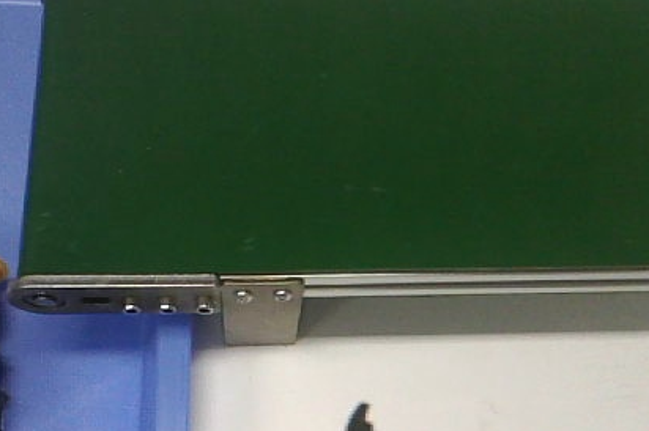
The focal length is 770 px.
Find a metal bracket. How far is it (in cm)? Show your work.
Pixel: (259, 304)
Edge pixels: (222, 311), (300, 311)
Size in the image = 300 − 222 = 78 px
Real size ≈ 3.3 cm
Depth = focal length × real size ÷ size in the image = 770 × 3.3 ÷ 78 = 32.6 cm
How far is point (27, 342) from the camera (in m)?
0.357
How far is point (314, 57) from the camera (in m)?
0.348
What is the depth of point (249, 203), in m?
0.318
